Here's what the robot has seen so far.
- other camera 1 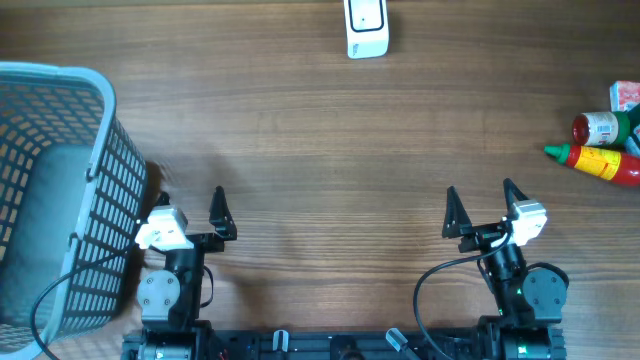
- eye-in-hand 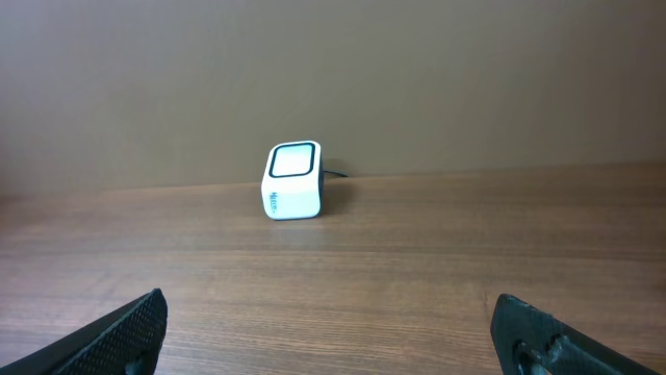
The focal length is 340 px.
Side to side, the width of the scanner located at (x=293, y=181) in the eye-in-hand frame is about 9.4 centimetres.
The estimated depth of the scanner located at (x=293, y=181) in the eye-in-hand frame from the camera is 50.8 centimetres.
